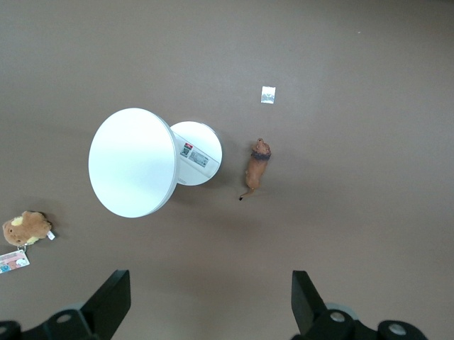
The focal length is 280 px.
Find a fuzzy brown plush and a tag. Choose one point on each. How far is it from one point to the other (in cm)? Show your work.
Fuzzy brown plush: pixel (23, 230), depth ≈ 53.4 cm
Tag: pixel (15, 260), depth ≈ 57.5 cm
Offset across the image ≈ 8.6 cm
Depth offset = 57.5 - 53.4 = 4.1 cm
Distance = √(offset across the image² + depth offset²) = √(8.6² + 4.1²) = 9.5 cm
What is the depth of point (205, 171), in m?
0.508
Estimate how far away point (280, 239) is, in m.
0.562
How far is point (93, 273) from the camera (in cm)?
58.1
